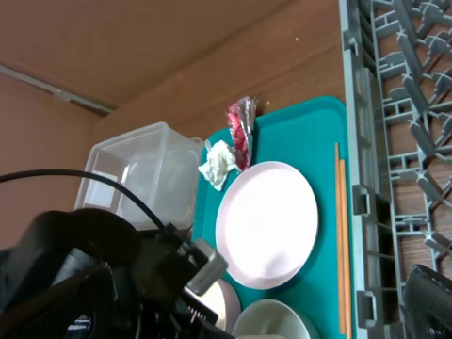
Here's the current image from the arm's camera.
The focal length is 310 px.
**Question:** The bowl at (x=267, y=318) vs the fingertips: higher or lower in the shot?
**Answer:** lower

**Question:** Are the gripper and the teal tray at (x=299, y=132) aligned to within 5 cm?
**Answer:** no

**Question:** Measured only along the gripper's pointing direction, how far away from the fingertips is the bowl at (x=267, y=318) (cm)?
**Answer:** 21.2 cm

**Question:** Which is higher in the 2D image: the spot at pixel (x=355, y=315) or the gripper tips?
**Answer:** the gripper tips

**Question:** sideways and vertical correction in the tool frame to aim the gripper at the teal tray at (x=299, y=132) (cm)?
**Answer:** right: 6.2 cm, down: 7.6 cm

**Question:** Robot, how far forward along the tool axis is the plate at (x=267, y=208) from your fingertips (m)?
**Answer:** 0.333 m

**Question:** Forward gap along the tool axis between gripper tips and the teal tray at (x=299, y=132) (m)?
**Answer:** 0.387 m

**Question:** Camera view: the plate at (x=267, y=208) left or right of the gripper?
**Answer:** right

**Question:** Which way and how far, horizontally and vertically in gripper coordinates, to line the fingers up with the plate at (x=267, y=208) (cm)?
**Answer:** right: 1.3 cm, down: 18.2 cm

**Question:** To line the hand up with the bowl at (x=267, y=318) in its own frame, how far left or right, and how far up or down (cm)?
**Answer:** right: 1.2 cm, down: 27.6 cm

